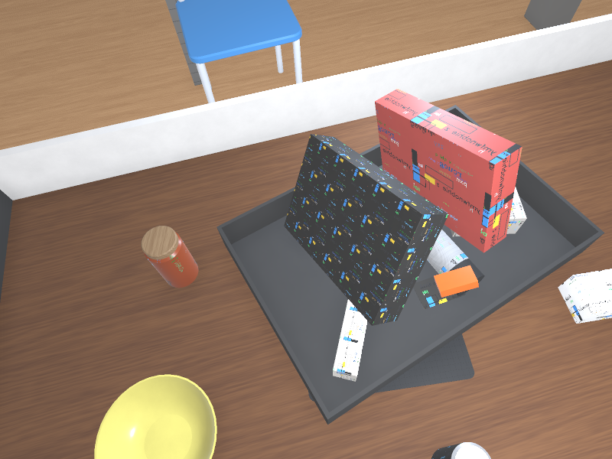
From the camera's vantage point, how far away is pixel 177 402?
0.700 meters

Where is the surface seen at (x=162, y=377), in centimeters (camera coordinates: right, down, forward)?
(-23.6, 24.3, 67.9)

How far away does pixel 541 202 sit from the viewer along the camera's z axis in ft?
2.766

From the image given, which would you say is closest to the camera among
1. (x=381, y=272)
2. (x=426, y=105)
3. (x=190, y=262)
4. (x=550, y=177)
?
(x=381, y=272)

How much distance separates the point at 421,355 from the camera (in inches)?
25.93

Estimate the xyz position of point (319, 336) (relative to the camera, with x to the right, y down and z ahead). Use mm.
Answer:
(24, 195, 755)

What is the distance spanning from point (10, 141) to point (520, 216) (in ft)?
7.296

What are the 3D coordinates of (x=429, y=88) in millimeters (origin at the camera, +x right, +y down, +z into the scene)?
(302, -345, 1008)

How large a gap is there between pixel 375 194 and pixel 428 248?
0.362 ft

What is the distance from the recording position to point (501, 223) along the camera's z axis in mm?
695

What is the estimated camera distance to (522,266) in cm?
80.6

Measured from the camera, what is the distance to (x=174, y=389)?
693 millimetres

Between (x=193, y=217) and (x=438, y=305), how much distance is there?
1.773ft

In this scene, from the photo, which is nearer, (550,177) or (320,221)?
(320,221)

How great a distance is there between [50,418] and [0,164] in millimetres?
524

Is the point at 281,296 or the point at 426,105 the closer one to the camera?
the point at 426,105

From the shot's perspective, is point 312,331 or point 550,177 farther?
point 550,177

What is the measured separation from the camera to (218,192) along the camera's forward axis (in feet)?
3.074

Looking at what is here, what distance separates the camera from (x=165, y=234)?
724 mm

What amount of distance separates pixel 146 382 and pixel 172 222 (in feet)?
1.142

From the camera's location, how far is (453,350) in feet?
2.398

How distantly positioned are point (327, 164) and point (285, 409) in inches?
16.68

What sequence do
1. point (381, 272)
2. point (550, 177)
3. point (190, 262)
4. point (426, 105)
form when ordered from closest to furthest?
1. point (381, 272)
2. point (426, 105)
3. point (190, 262)
4. point (550, 177)
